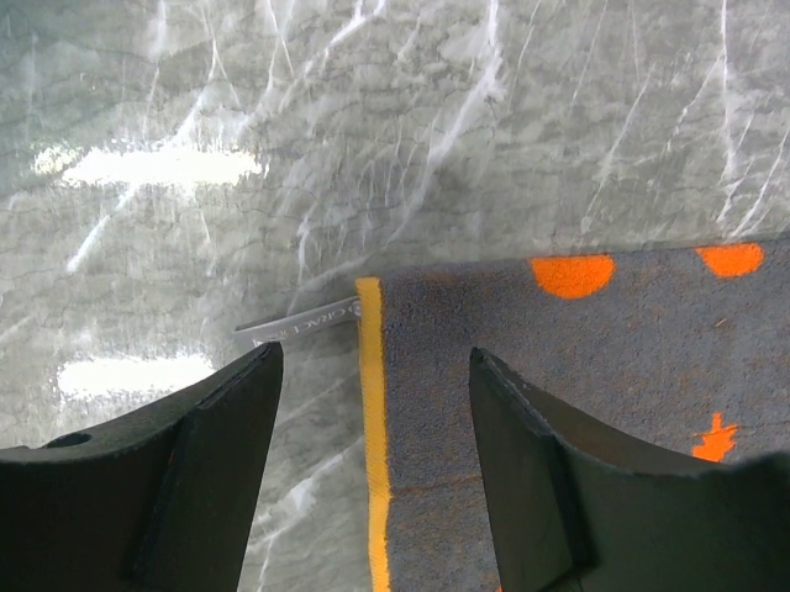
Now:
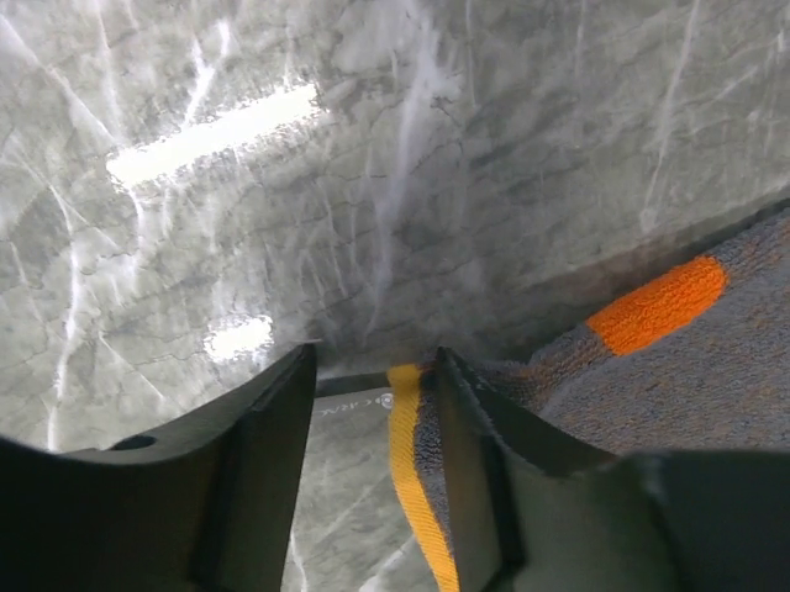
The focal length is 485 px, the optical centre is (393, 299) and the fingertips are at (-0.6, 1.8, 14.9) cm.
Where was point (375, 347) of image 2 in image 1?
[391, 253]
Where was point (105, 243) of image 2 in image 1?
[231, 97]
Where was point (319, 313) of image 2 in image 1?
[362, 212]
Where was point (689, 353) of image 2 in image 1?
[589, 331]
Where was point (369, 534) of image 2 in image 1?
[322, 430]
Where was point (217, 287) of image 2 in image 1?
[298, 164]
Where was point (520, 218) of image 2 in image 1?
[513, 193]
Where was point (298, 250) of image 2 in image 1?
[367, 159]
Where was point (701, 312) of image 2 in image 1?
[598, 290]
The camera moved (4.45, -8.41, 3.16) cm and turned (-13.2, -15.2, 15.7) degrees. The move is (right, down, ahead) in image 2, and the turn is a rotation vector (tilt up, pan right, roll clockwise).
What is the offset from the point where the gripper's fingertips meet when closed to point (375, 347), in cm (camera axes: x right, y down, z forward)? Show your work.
Match in image 1: (391, 253)
Lens distortion: small
Without the rotation = (391, 253) rotated by (13.2, 15.2, -15.7) degrees = (495, 117)
Disparity in y = 117 - 347 = -230 px
Pixels from centre = 117 - 299 = -182 px
Depth = (focal length * move down - pixels from centre * move ahead) / disparity = (485 * (-8.41) - (-182) * 3.16) / (-230) = (-4078.85 - (-575.12)) / (-230) = -3503.73 / (-230) = 15.2 cm
Right of the camera = (x - centre x) * depth / focal length = (375 - 393) * 15.2 / 485 = -0.6 cm
Down from the camera = (y - centre y) * depth / focal length = (347 - 299) * 15.2 / 485 = 1.5 cm
Offset = (right, down, depth) - fingertips = (-0.6, 1.5, 15.2) - (-0.6, 1.8, 14.9) = (0.0, -0.3, 0.3) cm
Would closing now pinch that exact spot? yes
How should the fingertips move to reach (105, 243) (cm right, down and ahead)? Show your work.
Match in image 1: (231, 97)
Lens distortion: small
Without the rotation = (231, 97) rotated by (13.2, 15.2, -15.7) degrees = (288, 10)
Disparity in y = 10 - 243 = -233 px
Pixels from centre = 10 - 299 = -289 px
Depth = (focal length * move down - pixels from centre * move ahead) / disparity = (485 * (-8.41) - (-289) * 3.16) / (-233) = (-4078.85 - (-913.24)) / (-233) = -3165.61 / (-233) = 13.6 cm
Right of the camera = (x - centre x) * depth / focal length = (105 - 393) * 13.6 / 485 = -8.1 cm
Down from the camera = (y - centre y) * depth / focal length = (243 - 299) * 13.6 / 485 = -1.6 cm
Offset = (right, down, depth) - fingertips = (-8.1, -1.6, 13.6) - (-0.6, 1.8, 14.9) = (-7.5, -3.4, -1.3) cm
Would closing now pinch that exact spot? no
